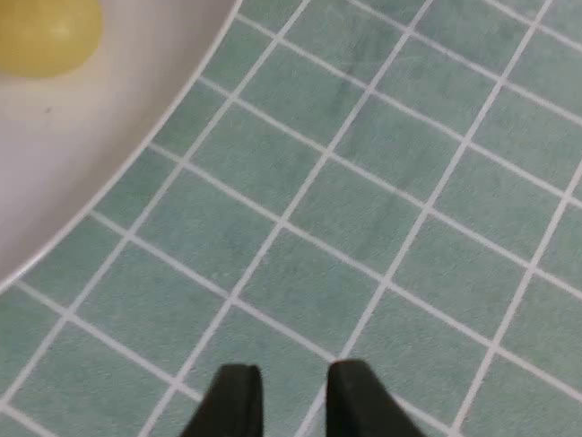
- Let me know the depth of the spot at pixel (238,332). (Unit: centimetres) Leave out the unit.
= 31.3
- I want to know how far the spot at pixel (574,50) is from the spot at pixel (505,299). (Unit: centimetres) Leave out the unit.
= 13.5
- At what distance from the camera does the spot at pixel (505,299) appear, in centimetres? Leave out the unit.
= 32.9
- Range to the spot at pixel (247,400), in centimetres? Leave out the unit.
= 10.1
- Tell me the distance from the viewpoint to the spot at pixel (306,156). (Unit: centimetres) Leave out the unit.
= 35.0
- Determine whether the spot at pixel (284,305) is positioned farther from the camera than the spot at pixel (574,50). Answer yes or no.
= no
